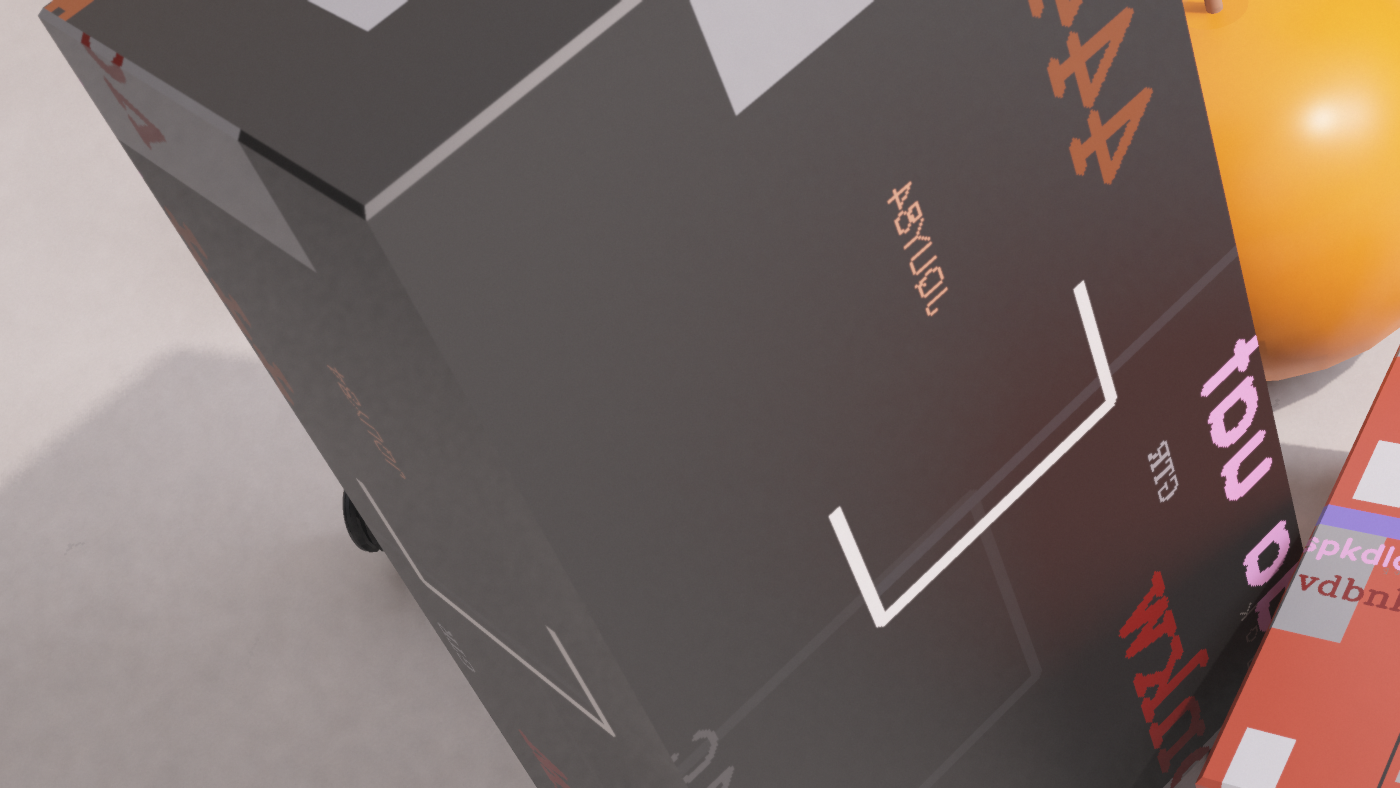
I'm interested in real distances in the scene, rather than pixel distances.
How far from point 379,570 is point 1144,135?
0.19 metres

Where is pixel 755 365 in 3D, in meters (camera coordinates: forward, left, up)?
(0.231, -0.006, 0.003)

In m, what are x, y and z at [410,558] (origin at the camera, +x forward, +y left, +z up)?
(0.286, 0.036, -0.021)

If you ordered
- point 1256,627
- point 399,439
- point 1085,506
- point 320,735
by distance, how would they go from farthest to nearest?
point 320,735 → point 1256,627 → point 1085,506 → point 399,439

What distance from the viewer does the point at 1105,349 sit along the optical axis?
0.27 m

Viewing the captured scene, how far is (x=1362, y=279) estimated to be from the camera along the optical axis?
0.33m

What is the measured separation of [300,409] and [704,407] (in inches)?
2.65

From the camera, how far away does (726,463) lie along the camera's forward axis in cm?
23.4

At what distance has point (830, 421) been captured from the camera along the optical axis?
0.793 feet

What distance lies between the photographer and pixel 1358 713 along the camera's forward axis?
28.6 centimetres

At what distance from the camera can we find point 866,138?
0.23 metres

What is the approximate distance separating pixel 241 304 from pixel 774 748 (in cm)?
7.9

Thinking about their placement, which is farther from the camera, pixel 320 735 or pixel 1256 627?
pixel 320 735

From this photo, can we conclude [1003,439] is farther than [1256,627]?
No

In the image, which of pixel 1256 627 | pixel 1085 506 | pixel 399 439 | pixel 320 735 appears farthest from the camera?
pixel 320 735

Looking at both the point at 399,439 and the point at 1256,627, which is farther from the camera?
the point at 1256,627

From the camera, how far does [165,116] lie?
0.737 ft

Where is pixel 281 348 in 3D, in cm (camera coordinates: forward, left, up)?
(25.9, 4.8, 0.5)

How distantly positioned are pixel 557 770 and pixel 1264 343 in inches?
4.79

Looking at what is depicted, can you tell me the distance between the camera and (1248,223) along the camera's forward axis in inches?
12.79

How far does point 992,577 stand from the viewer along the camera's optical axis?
0.891 ft

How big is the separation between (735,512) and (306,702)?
0.556 feet

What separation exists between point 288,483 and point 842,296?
215 mm
